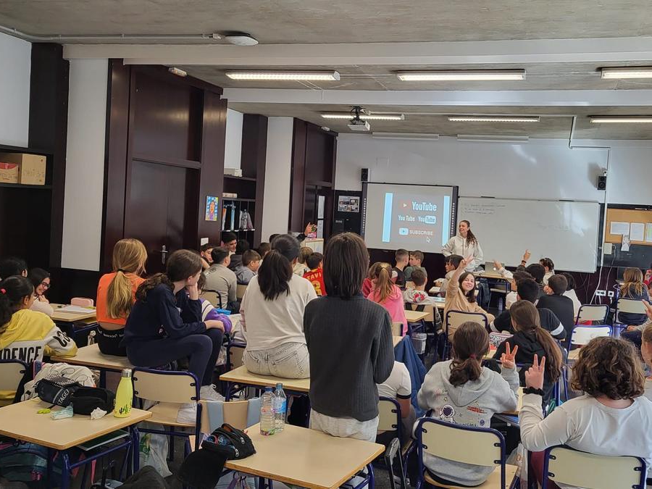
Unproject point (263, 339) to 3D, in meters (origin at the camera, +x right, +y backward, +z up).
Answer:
(-0.38, -3.92, -0.58)

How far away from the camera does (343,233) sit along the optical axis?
9.77 feet

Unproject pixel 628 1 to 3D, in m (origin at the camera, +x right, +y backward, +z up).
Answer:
(2.23, -4.59, 1.80)

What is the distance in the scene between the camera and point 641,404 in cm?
264

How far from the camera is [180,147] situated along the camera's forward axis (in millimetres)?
8496

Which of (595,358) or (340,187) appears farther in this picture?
(340,187)

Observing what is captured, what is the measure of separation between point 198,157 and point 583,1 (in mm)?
5574

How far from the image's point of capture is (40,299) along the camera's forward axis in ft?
17.4

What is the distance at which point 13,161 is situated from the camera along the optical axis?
669 centimetres

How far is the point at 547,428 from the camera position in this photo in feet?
8.89

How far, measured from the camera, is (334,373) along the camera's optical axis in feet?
9.37

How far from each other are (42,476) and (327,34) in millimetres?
4502

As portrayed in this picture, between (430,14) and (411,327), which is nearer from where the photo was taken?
(430,14)

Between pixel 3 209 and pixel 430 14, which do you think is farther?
pixel 3 209

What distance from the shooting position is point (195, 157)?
28.9 ft

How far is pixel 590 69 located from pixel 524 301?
3.63 m

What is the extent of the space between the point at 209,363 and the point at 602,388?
9.23 feet

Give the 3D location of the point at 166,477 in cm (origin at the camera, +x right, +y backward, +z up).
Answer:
(-97, -394, -143)

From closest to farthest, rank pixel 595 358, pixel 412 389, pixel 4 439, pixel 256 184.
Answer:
pixel 595 358, pixel 4 439, pixel 412 389, pixel 256 184

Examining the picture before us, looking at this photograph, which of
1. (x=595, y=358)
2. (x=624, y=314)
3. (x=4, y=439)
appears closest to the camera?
(x=595, y=358)

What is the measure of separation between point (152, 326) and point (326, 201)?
9533 millimetres

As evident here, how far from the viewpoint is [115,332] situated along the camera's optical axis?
4.42m

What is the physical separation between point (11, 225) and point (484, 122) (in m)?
7.15
